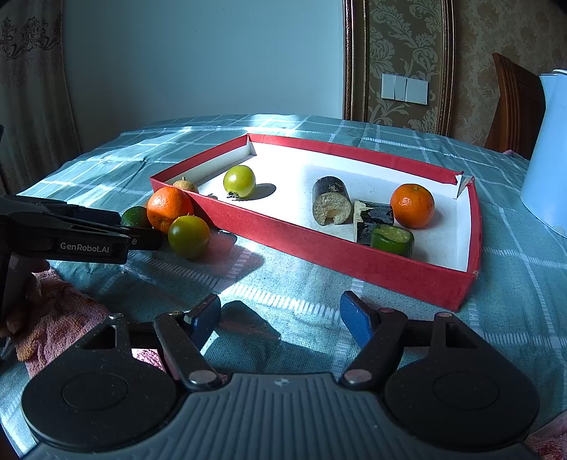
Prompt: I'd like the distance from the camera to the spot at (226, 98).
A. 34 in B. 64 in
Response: A. 34 in

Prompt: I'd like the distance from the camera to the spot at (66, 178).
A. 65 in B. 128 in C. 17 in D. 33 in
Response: C. 17 in

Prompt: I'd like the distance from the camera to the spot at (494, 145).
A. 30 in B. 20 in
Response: A. 30 in

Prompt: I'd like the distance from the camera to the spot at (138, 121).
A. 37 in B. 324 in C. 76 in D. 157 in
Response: A. 37 in

